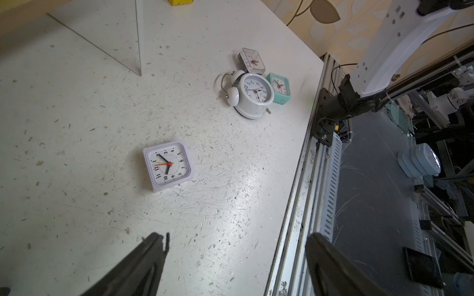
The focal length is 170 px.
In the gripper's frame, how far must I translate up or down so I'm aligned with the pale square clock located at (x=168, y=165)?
Down by 4.2cm
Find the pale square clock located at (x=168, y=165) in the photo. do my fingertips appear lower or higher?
Lower
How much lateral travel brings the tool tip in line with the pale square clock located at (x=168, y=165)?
Left by 9.8cm
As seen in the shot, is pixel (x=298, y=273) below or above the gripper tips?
Below
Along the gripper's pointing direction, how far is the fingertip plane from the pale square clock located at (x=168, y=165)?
14.2cm
